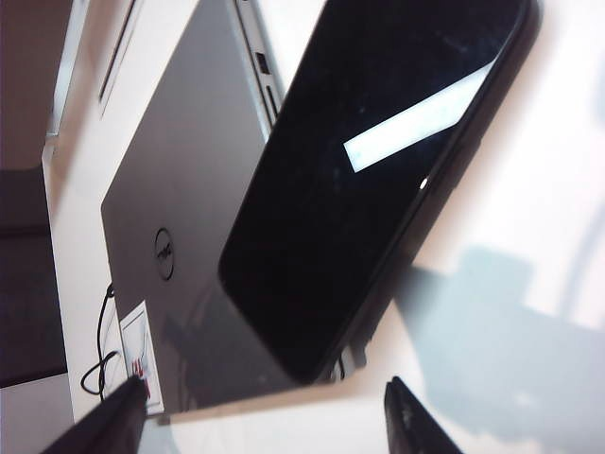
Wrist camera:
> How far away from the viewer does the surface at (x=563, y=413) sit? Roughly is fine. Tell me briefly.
Maybe 12 centimetres.
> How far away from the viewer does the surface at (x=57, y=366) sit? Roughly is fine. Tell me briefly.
Roughly 222 centimetres from the viewpoint.
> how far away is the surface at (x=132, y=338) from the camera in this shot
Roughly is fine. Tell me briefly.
Depth: 41 centimetres.
